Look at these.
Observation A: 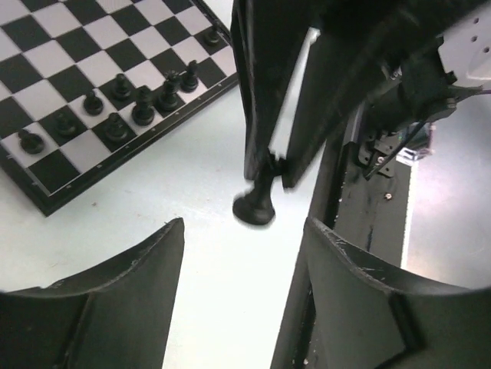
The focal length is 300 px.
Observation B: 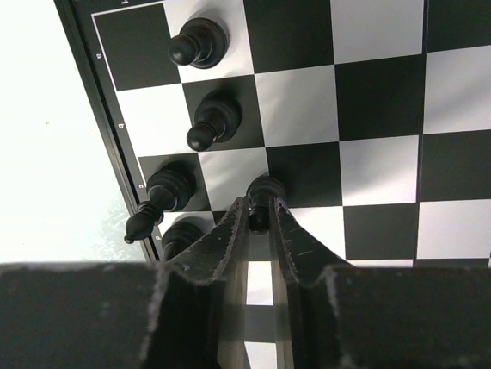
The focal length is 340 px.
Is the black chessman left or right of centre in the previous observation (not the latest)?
Left
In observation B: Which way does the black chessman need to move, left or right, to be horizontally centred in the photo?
Right
